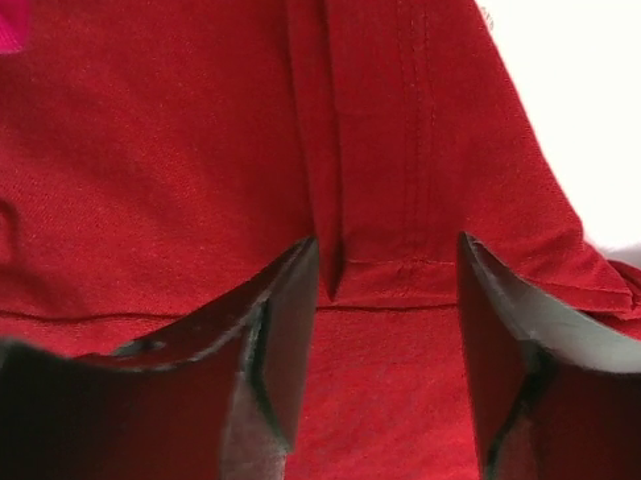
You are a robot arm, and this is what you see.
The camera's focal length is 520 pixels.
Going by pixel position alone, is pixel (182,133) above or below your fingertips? Above.
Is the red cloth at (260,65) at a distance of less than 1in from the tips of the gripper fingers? No.
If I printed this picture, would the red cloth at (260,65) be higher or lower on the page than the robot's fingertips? Higher.
